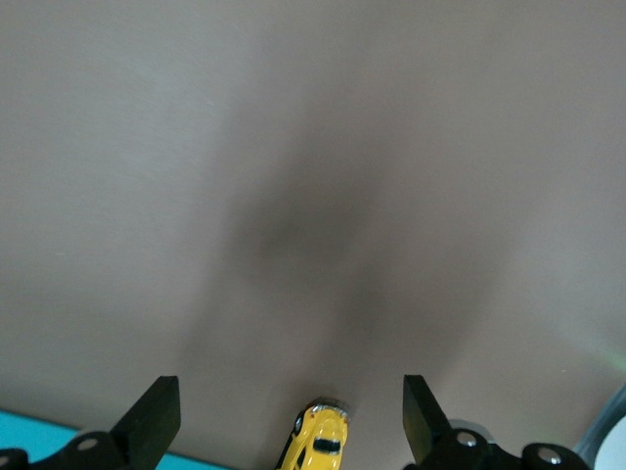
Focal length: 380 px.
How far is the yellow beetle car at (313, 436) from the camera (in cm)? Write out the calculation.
True span ≈ 4.7 cm
Endpoints: (292, 431), (343, 444)
Apparent span = √((343 − 292)² + (444 − 431)²) = 53 px
Distance from the camera = focal length × true span / apparent span = 380 × 4.7 / 53 = 33.7 cm
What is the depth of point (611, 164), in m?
0.349
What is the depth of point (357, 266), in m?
0.319
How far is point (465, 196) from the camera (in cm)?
32.4
